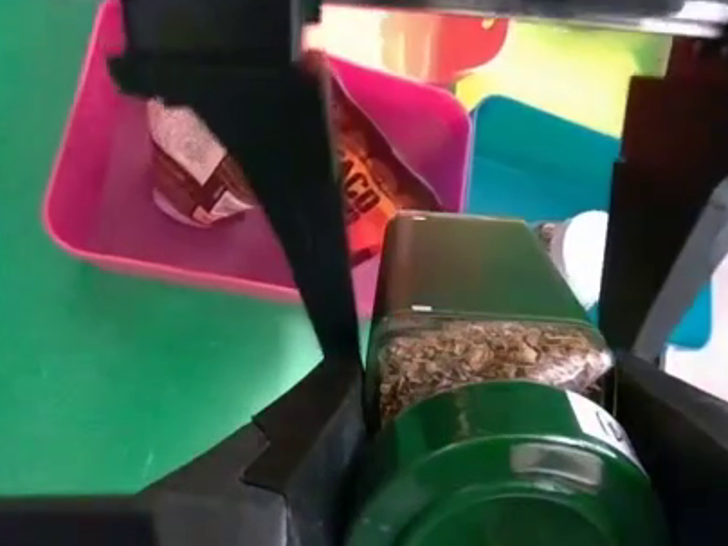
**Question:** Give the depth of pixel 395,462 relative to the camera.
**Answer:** approximately 74 millimetres

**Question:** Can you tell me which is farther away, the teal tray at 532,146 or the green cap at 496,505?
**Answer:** the teal tray

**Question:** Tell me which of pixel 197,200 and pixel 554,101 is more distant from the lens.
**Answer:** pixel 554,101

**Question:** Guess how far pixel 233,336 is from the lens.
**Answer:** approximately 324 millimetres

